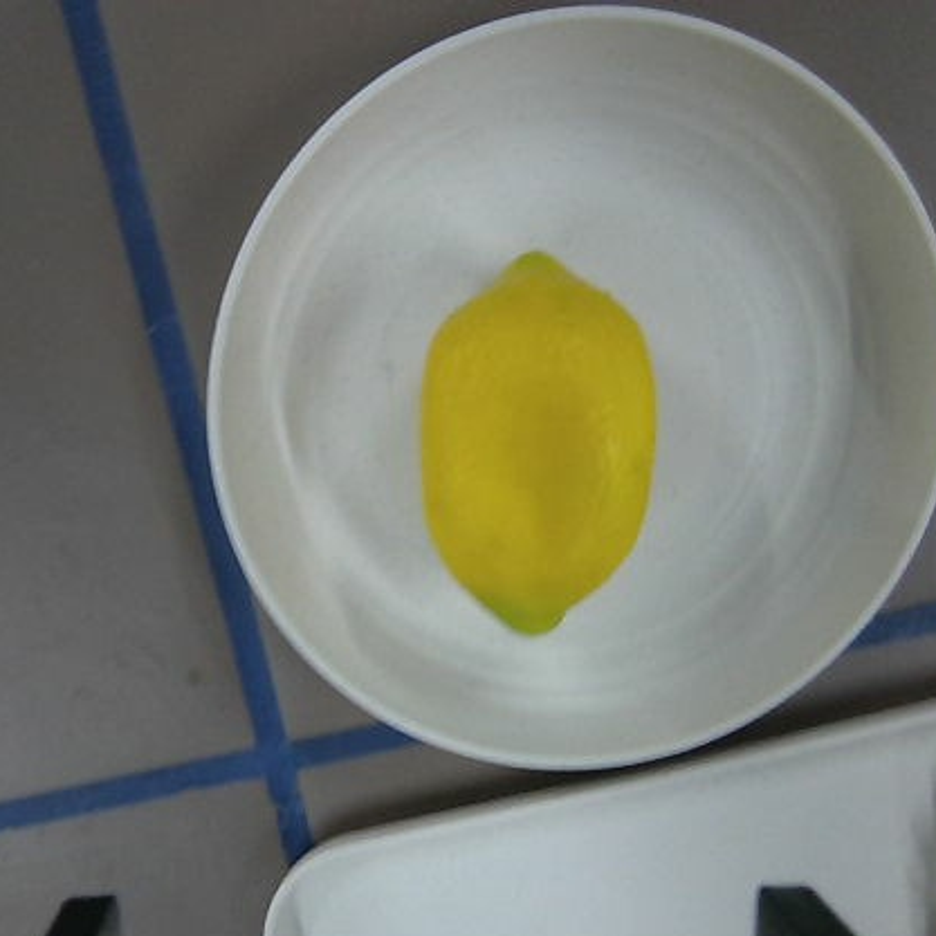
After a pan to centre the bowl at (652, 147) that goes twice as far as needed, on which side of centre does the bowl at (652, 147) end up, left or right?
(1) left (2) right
(1) left
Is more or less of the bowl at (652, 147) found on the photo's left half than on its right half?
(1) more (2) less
(2) less
